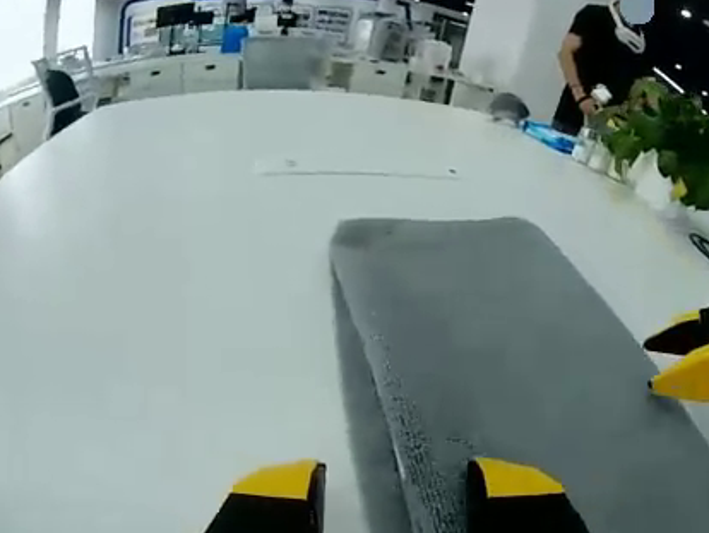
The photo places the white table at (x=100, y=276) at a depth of 21.0 centimetres.
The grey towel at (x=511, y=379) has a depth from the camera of 14.7 centimetres.
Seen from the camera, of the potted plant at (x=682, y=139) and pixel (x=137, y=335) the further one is the potted plant at (x=682, y=139).
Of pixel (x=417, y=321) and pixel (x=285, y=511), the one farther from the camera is pixel (x=417, y=321).
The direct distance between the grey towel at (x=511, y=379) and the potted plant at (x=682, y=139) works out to 68.1 centimetres.
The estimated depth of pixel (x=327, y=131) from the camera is 53.5 centimetres.
